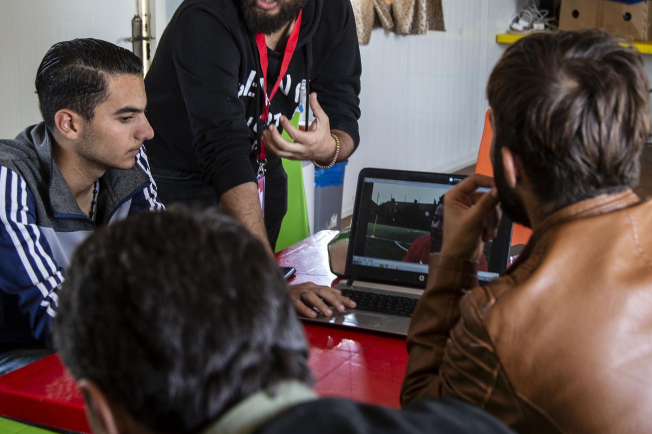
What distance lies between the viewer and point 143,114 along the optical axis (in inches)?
88.9

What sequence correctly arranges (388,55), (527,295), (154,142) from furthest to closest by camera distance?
(388,55) > (154,142) > (527,295)

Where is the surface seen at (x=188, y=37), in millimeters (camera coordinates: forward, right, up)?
(2487, -344, 447)

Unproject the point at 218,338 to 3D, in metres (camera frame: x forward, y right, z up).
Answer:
(0.81, -0.09, -0.10)

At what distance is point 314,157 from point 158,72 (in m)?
0.49

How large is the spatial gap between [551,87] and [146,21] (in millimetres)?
3113

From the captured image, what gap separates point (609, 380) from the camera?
113 cm

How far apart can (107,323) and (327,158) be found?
1897 millimetres

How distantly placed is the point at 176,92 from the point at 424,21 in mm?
3557

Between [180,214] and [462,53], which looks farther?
[462,53]

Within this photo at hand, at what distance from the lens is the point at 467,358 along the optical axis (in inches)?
48.5

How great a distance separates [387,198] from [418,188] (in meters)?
0.07

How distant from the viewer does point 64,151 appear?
7.13 feet

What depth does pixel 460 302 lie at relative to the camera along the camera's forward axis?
1299 millimetres

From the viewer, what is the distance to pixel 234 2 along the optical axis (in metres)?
2.58

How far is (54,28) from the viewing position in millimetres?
3795

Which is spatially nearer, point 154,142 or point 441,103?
point 154,142

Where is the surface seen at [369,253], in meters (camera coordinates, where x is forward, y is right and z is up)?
(2.23, 0.10, -0.08)

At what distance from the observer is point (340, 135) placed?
9.40 ft

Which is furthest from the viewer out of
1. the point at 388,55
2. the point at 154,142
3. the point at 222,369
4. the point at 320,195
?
the point at 388,55

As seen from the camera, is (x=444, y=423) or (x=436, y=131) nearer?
(x=444, y=423)

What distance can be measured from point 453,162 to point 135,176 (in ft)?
16.8

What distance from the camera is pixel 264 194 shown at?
9.43ft
